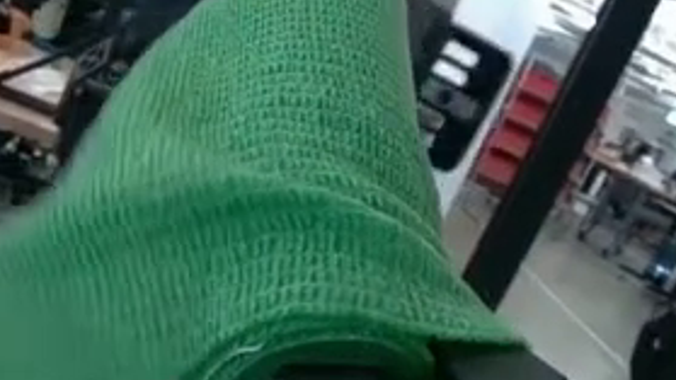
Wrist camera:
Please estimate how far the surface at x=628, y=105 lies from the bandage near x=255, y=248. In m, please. The estimated distance from the bandage near x=255, y=248 to the surface at x=628, y=105 is 5.446 m.
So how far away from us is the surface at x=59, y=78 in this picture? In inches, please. From where the picture was taken, the surface at x=59, y=78 is about 92.2 in away.
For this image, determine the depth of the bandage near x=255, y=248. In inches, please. The camera sees the bandage near x=255, y=248 at a depth of 3.7 in.
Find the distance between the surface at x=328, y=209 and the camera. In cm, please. The surface at x=328, y=209 appears at a camera distance of 9.6 cm.
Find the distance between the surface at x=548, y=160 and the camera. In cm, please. The distance from the camera to the surface at x=548, y=160 is 68.9 cm.
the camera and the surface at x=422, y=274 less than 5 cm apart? nope
